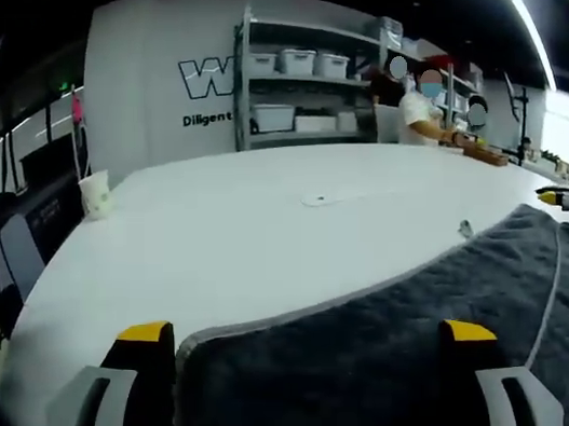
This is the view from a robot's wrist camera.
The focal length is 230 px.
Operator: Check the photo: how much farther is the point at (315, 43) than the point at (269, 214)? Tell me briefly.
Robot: 72.2 inches, approximately.
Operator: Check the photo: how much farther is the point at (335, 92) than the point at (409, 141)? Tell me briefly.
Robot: 49.9 inches, approximately.
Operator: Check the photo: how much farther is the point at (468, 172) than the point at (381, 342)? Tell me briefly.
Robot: 19.2 inches, approximately.
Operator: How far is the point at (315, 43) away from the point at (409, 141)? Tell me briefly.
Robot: approx 71.5 inches
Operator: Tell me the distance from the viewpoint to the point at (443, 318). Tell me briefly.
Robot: Roughly 5.1 inches.
